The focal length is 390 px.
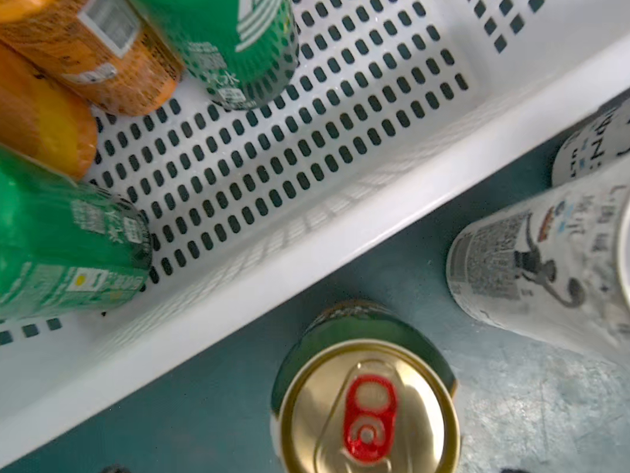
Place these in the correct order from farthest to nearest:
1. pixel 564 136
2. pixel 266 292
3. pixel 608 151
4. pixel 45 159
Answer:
pixel 564 136 → pixel 45 159 → pixel 608 151 → pixel 266 292

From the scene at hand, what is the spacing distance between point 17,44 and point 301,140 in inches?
5.34

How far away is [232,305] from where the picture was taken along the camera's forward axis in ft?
0.424

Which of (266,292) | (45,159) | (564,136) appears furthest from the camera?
(564,136)

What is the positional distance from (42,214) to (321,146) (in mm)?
144

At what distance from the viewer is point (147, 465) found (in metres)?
0.230

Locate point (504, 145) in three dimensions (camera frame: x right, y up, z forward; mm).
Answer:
(60, 26, 127)

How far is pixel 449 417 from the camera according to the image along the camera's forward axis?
0.370 ft

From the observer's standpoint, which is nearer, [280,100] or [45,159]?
[45,159]

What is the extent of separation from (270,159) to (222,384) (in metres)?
0.129

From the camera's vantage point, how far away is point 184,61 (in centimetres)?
19.2

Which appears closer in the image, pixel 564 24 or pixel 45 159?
pixel 564 24

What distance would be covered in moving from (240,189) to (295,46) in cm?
8.0

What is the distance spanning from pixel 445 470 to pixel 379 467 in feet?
0.063

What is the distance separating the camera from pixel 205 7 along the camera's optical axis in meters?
0.150

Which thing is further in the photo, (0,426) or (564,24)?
(564,24)

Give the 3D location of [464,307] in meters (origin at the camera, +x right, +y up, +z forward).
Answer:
(0.081, -0.037, 0.213)

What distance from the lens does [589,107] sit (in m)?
0.127

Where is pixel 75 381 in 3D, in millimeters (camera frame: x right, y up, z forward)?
(-83, -47, 133)

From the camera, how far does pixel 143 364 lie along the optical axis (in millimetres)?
130

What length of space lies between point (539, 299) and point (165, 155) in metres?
0.215

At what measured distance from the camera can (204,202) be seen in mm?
241

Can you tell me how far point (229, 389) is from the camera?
0.231 meters
